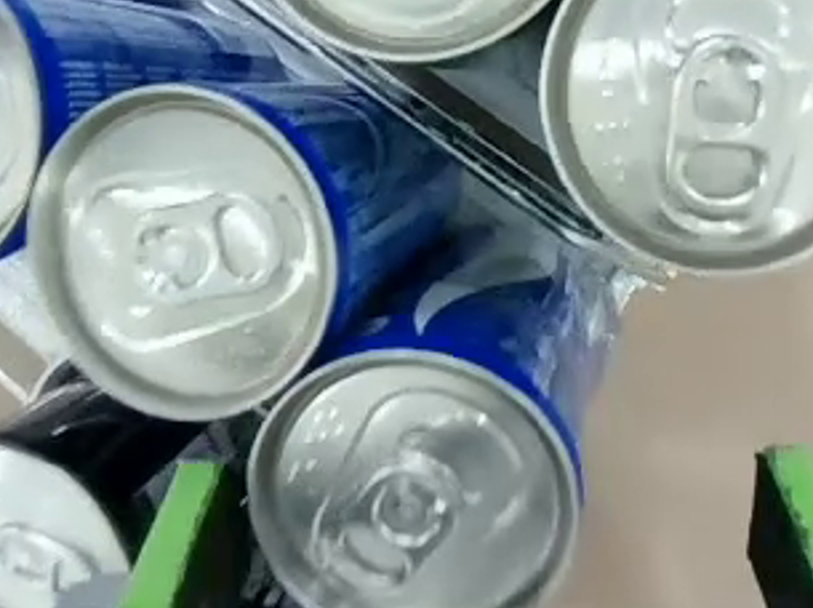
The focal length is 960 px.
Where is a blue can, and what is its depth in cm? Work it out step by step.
Location: (214, 230)
Edges: (108, 105), (338, 335)
Span in pixels = √((338 - 108)² + (335 - 105)²) = 325 px
Physical span ≈ 5.0 cm
Distance = focal length × physical span / span in pixels = 960 × 5.0 / 325 = 14.8 cm
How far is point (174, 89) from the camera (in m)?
0.138
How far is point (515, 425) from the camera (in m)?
0.138
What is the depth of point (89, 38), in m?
0.160
